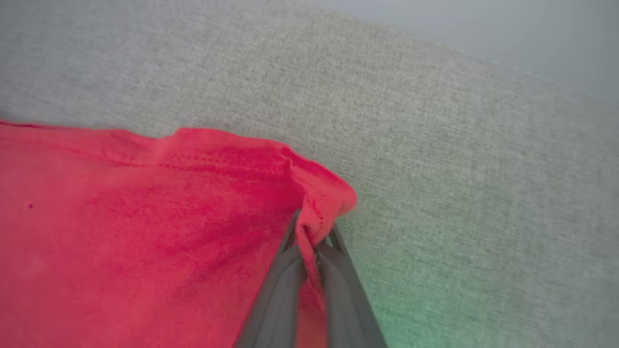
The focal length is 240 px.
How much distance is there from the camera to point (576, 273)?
0.110 m

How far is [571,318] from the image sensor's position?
11.1cm

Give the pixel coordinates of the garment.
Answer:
[121,218]
